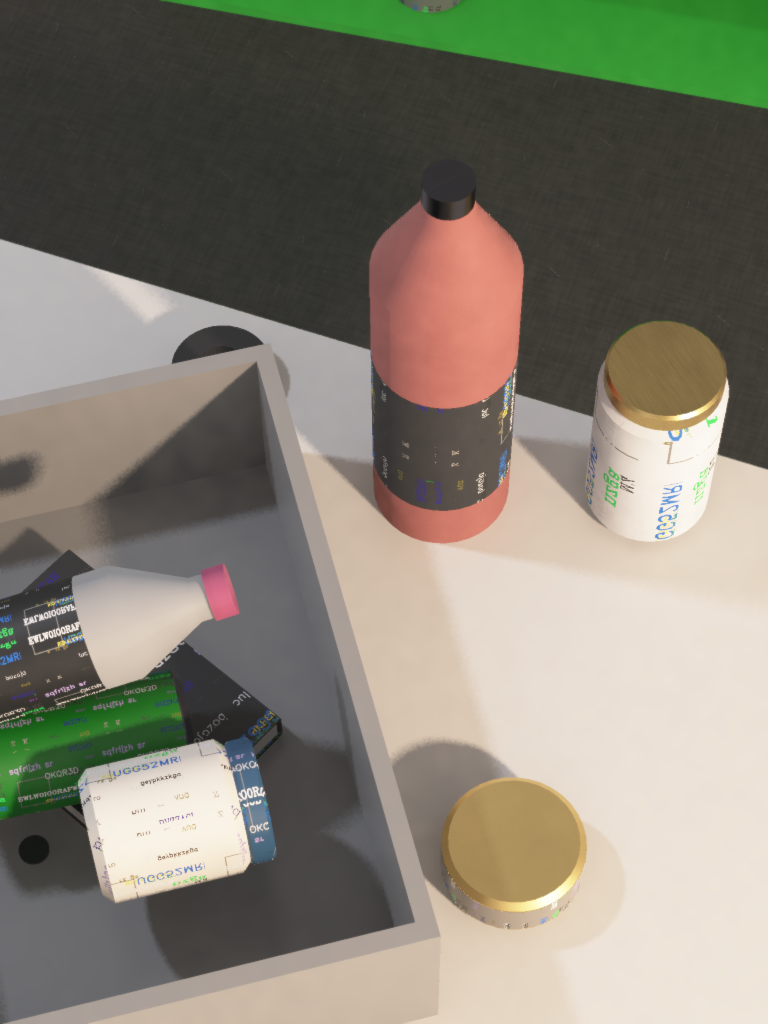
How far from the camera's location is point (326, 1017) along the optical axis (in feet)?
4.486

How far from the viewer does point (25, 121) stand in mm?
2837

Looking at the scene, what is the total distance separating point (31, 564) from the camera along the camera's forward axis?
1.565 metres

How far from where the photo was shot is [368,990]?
1.348 m

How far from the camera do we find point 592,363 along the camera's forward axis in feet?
8.707

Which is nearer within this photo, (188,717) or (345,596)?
(188,717)

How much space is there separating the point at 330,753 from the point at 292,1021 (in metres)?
0.192

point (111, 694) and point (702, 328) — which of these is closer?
point (111, 694)

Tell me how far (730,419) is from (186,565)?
1.169 metres

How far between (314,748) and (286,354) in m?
0.296

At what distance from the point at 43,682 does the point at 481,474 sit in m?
0.317

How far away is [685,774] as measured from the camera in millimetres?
1488

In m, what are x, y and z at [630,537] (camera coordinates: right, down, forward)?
(0.157, 0.016, 1.567)

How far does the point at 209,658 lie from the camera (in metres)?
1.529

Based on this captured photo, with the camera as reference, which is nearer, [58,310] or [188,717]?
[188,717]

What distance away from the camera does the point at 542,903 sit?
1411mm

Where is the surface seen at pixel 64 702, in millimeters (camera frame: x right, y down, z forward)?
(-180, 107, 1383)
